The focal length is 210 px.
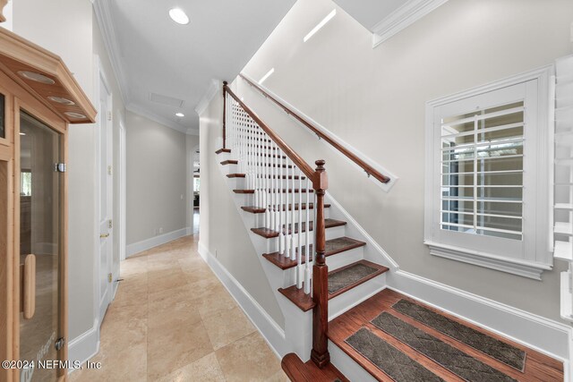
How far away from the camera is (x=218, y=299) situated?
255 centimetres

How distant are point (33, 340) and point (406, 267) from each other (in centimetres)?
242

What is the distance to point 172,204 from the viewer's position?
16.8ft

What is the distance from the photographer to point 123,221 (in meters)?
3.99

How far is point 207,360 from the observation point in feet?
5.49

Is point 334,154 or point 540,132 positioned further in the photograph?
point 334,154

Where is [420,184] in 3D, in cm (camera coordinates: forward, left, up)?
(183, -116, 5)

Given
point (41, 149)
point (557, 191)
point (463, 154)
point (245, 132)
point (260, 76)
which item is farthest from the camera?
point (260, 76)

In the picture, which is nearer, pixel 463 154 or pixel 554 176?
pixel 554 176

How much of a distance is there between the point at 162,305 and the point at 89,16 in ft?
9.22

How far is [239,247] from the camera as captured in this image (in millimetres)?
2428

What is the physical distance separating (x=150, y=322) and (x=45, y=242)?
1535 mm

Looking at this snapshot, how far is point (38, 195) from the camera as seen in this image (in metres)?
0.97

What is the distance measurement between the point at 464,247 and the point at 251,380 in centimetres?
186

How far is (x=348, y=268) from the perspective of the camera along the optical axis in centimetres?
202

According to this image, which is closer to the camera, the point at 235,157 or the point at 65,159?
the point at 65,159

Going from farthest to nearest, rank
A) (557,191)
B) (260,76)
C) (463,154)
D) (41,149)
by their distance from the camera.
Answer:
(260,76) → (463,154) → (557,191) → (41,149)

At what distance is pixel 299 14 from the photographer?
318 cm

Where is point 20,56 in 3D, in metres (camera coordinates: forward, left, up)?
(0.62, 0.78, 0.40)

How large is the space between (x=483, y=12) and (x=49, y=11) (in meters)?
2.95

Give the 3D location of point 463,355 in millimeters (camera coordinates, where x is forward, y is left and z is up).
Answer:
(1275, -1072, -998)

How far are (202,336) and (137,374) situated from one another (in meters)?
0.50

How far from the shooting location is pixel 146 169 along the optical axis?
4.44 meters
